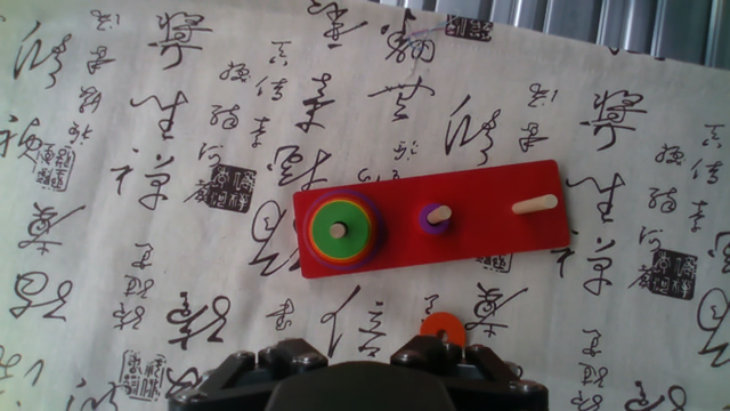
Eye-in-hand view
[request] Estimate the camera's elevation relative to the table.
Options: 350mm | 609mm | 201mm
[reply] 350mm
